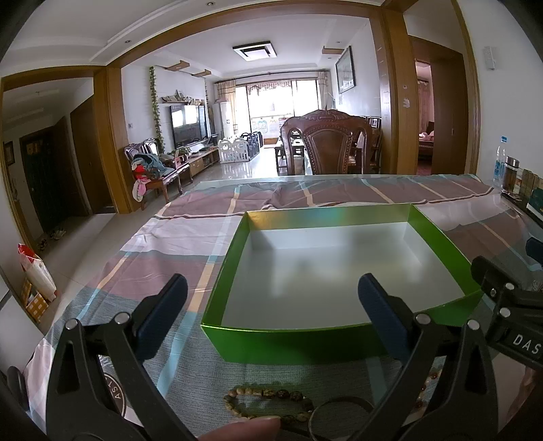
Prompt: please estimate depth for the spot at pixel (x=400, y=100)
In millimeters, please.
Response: Approximately 1613 mm.

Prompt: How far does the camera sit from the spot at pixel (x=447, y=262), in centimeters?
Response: Approximately 19.0 cm.

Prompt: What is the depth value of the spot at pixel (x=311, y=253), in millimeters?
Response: Approximately 318 mm.

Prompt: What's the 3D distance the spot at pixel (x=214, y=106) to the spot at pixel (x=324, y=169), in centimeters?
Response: Approximately 548.6 cm.

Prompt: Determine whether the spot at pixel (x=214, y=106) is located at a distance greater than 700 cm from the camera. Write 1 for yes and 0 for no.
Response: 0

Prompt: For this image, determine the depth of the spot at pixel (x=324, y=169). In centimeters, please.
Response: Approximately 95.9 cm.

